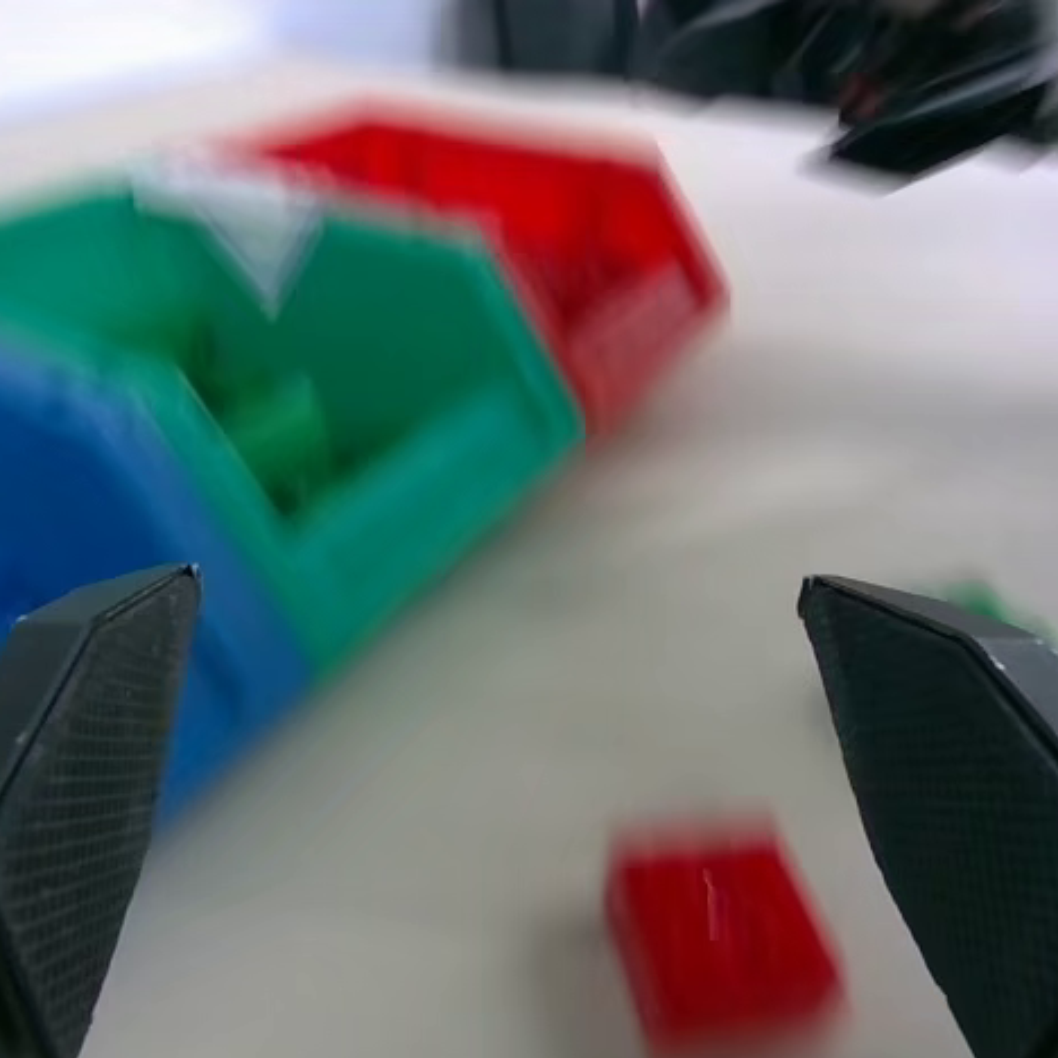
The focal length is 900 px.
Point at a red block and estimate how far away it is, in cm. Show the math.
Pixel: (729, 966)
Edges: (624, 965), (807, 906)
Span in the image = sqrt((807 - 624)**2 + (965 - 906)**2) = 192 px
True span ~ 3.3 cm
Distance = focal length * true span / span in the image = 900 * 3.3 / 192 = 15.5 cm
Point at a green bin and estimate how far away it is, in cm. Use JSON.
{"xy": [378, 496], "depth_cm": 21.1}
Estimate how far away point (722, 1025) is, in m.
0.144
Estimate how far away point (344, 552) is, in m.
0.199
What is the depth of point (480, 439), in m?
0.240
